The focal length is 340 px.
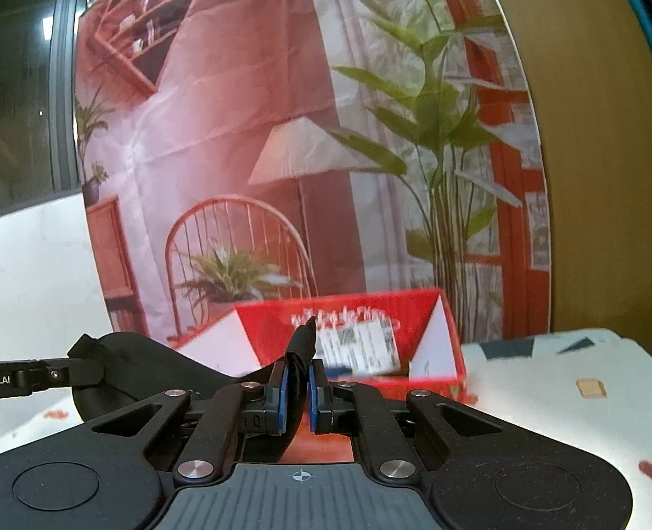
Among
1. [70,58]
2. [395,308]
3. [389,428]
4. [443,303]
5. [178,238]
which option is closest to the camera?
[389,428]

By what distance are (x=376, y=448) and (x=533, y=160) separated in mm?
689

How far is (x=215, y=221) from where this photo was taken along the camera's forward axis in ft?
2.635

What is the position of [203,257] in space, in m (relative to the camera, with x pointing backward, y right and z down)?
(-0.837, -0.310, -0.021)

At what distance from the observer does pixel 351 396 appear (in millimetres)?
94

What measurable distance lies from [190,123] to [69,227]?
0.735 m

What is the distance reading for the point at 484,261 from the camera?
64.0cm

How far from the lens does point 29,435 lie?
36.2cm

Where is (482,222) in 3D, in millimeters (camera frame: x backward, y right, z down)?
(-627, 311, -88)

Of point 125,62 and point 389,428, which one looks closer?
point 389,428

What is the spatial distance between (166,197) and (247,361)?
55.3 cm

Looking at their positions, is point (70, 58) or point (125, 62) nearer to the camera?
point (125, 62)

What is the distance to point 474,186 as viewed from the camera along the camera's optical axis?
24.35 inches

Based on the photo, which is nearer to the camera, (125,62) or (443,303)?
(443,303)

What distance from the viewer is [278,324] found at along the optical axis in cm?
50.9

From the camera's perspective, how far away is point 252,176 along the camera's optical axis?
749 mm

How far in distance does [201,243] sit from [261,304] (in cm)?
40.2

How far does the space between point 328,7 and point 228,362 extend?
748mm

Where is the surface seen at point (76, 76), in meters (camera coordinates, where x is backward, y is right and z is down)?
(-0.856, -0.874, -0.713)

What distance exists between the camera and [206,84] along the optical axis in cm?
73.0

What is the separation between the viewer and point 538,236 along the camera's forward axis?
1.946 feet

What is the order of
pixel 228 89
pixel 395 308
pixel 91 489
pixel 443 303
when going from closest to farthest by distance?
pixel 91 489
pixel 443 303
pixel 395 308
pixel 228 89

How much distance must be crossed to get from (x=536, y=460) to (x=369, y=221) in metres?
0.661
